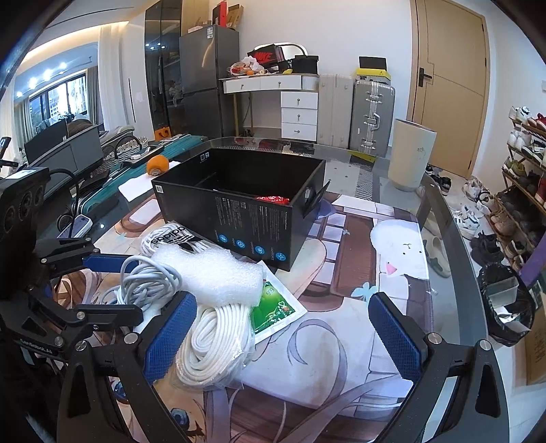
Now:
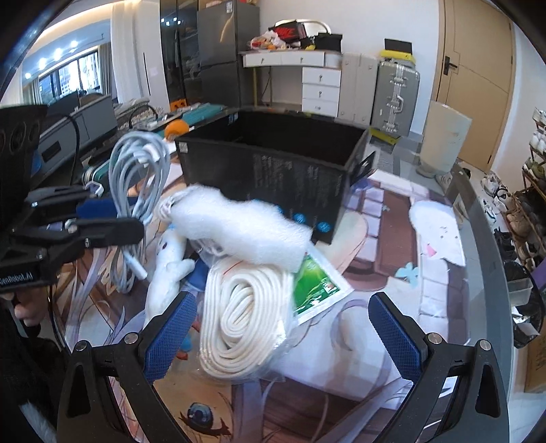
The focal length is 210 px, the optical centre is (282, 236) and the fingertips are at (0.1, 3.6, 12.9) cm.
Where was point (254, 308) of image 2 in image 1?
[217, 328]
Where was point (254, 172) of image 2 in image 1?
[218, 212]
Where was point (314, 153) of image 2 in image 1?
[273, 187]
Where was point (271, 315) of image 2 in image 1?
[230, 334]
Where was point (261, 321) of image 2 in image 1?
[222, 338]
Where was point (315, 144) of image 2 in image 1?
[278, 177]
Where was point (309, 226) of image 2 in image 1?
[264, 261]
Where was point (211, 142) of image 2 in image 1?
[181, 185]
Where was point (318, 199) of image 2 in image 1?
[271, 233]
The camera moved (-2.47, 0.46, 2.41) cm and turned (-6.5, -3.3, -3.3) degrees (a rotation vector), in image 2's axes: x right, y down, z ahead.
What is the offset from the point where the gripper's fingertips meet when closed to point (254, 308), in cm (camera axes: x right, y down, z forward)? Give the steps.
Match in image 1: (217, 328)
Lens distortion: too large to triangulate
Depth by eye ≈ 11.5 cm
Right of the camera ≈ -1.6 cm
Down from the camera ≈ 4.2 cm
From the fingertips = (right, down, depth) − fingertips = (-1.6, 4.2, 11.5) − (0.1, 3.6, 12.9) = (-1.7, 0.6, -1.4) cm
Between the fingers? yes
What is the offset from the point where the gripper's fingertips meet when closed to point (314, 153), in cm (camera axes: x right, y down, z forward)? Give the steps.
Match in image 1: (273, 187)
Lens distortion: too large to triangulate
Depth by eye ≈ 24.3 cm
Right of the camera ≈ 3.9 cm
Down from the camera ≈ -10.3 cm
From the fingertips = (right, down, depth) − fingertips = (3.9, -10.3, 24.3) − (0.1, 3.6, 12.9) = (3.8, -13.9, 11.4) cm
Between the fingers? no
